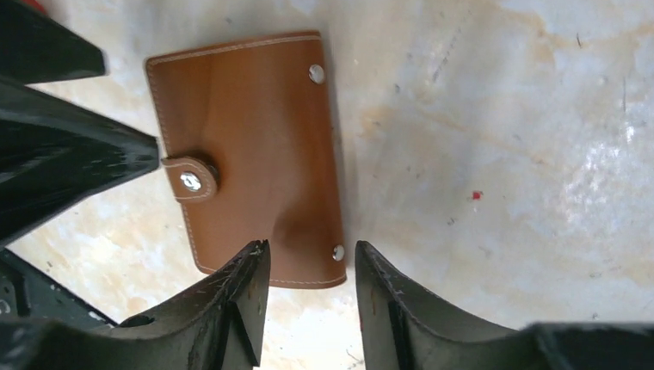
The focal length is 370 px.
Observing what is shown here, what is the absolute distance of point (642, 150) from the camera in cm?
11.6

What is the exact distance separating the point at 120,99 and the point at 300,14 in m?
0.116

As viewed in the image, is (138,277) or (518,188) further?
(138,277)

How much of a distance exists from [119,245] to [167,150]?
11.0 cm

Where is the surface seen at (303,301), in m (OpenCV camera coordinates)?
(-0.012, 0.060, 0.190)

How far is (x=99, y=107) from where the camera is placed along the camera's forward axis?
207mm

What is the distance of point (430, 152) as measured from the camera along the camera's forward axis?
142mm

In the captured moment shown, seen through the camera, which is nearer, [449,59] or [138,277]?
[449,59]

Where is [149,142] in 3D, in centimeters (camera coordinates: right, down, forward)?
(-6.4, -1.5, 13.3)

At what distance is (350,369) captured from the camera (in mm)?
191

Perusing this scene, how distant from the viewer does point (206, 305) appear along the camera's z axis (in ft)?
0.265

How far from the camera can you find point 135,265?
0.238 metres

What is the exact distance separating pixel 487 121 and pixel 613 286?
0.073 metres

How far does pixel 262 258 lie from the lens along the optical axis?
12.1 cm

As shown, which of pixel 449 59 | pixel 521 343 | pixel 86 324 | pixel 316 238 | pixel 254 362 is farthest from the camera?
pixel 86 324

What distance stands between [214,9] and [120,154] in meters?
0.077

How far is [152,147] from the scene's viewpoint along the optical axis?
134mm

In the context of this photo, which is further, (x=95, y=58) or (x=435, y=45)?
(x=95, y=58)

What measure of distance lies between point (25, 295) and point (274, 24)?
1.070 ft

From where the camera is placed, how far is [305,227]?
15.5 cm

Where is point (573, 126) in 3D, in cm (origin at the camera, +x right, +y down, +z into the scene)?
(8.0, -1.9, 12.2)

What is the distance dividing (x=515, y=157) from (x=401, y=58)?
0.053 meters

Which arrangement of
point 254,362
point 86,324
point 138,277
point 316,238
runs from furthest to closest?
point 86,324
point 138,277
point 316,238
point 254,362
